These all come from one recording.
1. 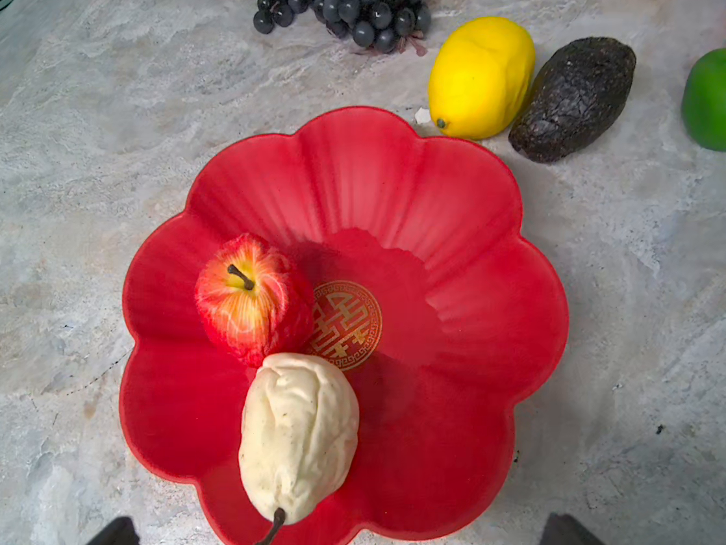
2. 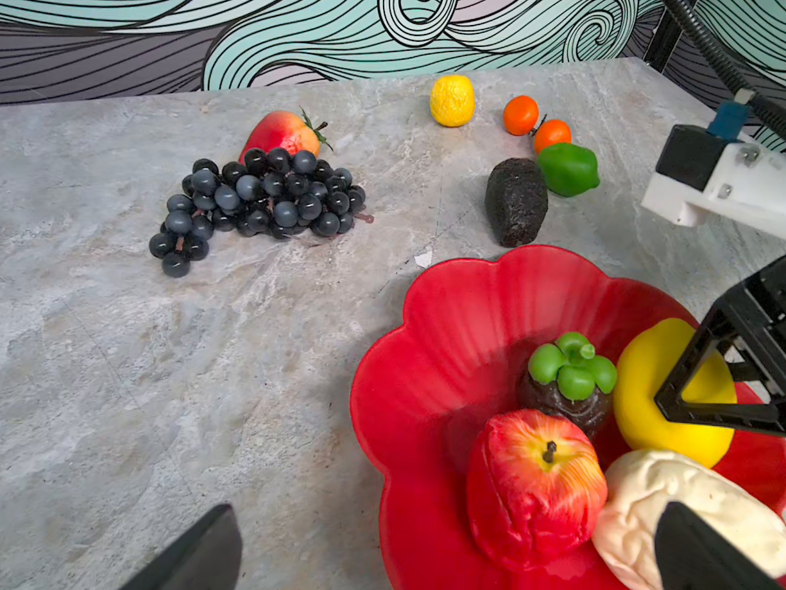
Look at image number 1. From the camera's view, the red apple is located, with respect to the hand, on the left.
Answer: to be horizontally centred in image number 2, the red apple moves left.
